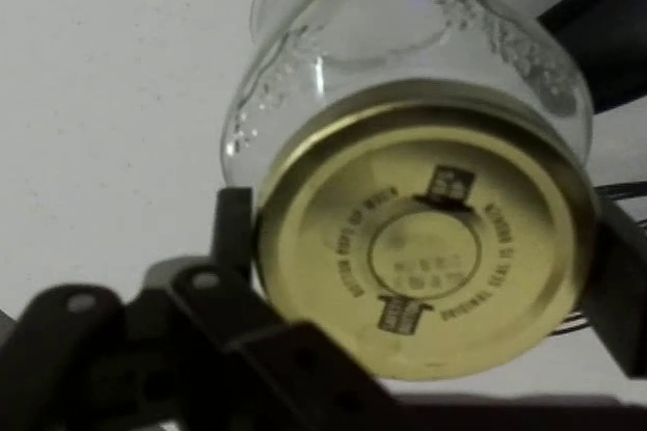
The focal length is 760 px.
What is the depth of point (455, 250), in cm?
14.5
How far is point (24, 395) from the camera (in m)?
0.093
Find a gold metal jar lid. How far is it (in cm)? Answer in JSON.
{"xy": [428, 200], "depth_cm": 14.2}
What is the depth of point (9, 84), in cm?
32.8
